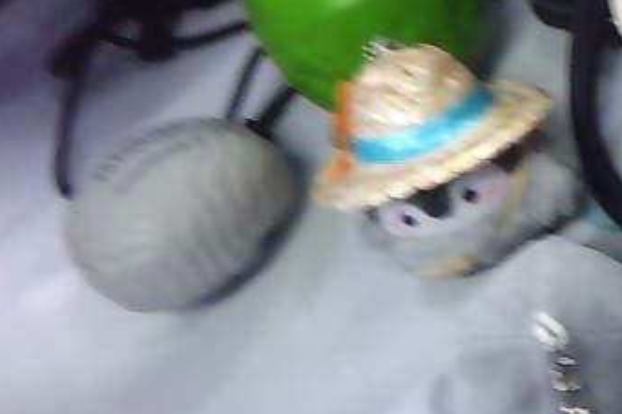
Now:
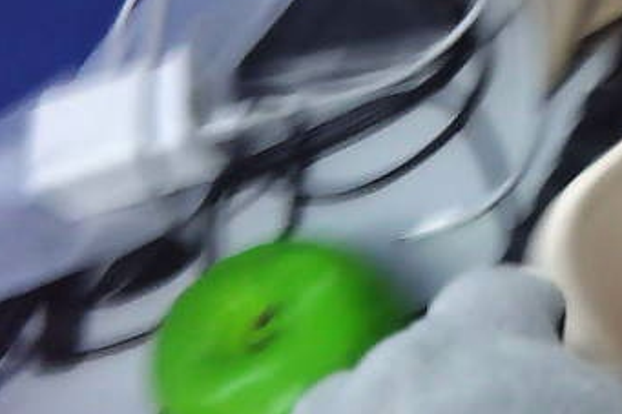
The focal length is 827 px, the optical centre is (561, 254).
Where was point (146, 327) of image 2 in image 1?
[230, 25]
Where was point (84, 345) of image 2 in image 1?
[178, 34]
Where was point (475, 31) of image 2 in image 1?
out of view
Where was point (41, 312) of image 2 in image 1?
[139, 11]
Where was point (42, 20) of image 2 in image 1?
out of view
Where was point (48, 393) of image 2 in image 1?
[147, 78]
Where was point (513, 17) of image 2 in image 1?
out of view
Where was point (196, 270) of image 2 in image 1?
out of view
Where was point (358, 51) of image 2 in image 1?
out of view
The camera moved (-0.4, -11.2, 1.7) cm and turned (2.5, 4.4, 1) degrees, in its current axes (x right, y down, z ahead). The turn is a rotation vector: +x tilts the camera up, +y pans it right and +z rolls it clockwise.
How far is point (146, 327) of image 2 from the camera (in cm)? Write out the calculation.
Same point in image 1: (230, 25)
Lens distortion: small
Corrected for the turn = (230, 25) rotated by (-2.5, -4.4, -1) degrees = (154, 63)
Shift in y = 63 - 327 = -264 px
Pixels from centre = 63 - 254 = -191 px
Depth = (focal length * move down - pixels from centre * move ahead) / shift = (827 * (-11.2) - (-191) * 1.7) / (-264) = (-9262.4 - (-324.7)) / (-264) = -8937.7 / (-264) = 33.9 cm
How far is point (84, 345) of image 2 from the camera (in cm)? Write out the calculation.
Same point in image 1: (178, 34)
Lens distortion: small
Corrected for the turn = (178, 34) rotated by (-2.5, -4.4, -1) degrees = (99, 72)
Shift in y = 72 - 345 = -273 px
Pixels from centre = 72 - 254 = -182 px
Depth = (focal length * move down - pixels from centre * move ahead) / shift = (827 * (-11.2) - (-182) * 1.7) / (-273) = (-9262.4 - (-309.4)) / (-273) = -8953 / (-273) = 32.8 cm
